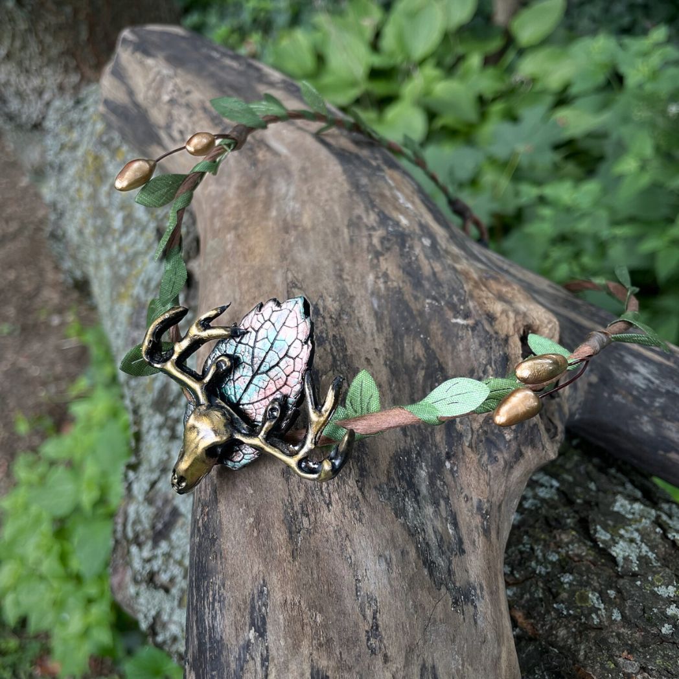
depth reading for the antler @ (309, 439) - 0.274 meters.
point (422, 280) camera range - 0.332 meters.
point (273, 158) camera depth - 0.373 meters.
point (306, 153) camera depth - 0.373 meters.
